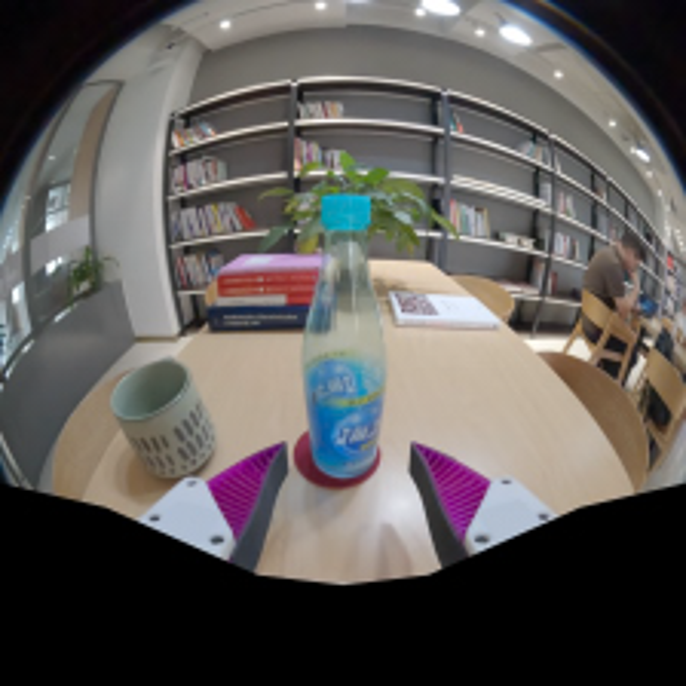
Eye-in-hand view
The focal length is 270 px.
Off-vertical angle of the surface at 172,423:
2°
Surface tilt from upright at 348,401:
3°
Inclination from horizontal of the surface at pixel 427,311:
2°
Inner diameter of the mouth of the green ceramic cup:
3.5 inches
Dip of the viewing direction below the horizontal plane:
29°
